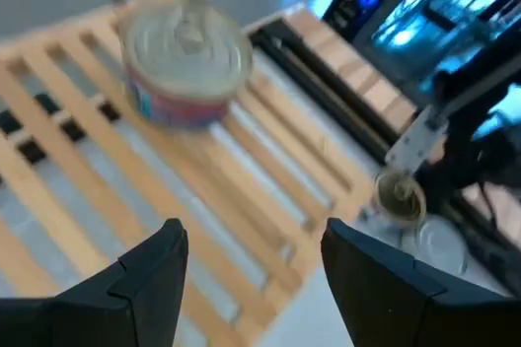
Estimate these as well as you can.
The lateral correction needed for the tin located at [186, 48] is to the left.
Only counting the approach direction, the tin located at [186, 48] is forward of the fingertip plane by 12.6 cm.
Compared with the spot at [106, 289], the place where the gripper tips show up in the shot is higher.
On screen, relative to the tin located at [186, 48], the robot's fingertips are lower.
